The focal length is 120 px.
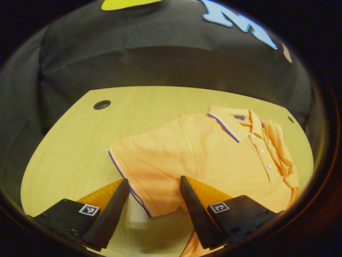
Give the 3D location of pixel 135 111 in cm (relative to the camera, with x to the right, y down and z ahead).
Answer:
(-8.8, -4.8, 27.0)

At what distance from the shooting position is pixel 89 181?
0.120 meters

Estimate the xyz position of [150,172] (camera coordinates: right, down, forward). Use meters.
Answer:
(-0.027, 0.070, 0.149)

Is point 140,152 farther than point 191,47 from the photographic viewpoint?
No

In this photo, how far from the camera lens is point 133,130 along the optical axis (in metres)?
0.216

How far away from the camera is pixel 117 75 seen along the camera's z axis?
0.368m

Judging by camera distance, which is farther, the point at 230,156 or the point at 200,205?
the point at 230,156

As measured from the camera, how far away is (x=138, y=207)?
108 mm

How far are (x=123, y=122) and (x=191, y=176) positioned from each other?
0.609ft

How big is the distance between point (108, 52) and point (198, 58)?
333mm

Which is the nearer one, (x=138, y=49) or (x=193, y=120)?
(x=193, y=120)

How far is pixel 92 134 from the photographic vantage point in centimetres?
19.6

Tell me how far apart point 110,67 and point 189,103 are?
333 mm

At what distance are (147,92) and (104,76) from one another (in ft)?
0.700

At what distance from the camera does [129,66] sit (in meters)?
0.344

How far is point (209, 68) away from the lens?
365 millimetres

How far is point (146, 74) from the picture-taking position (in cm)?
37.8
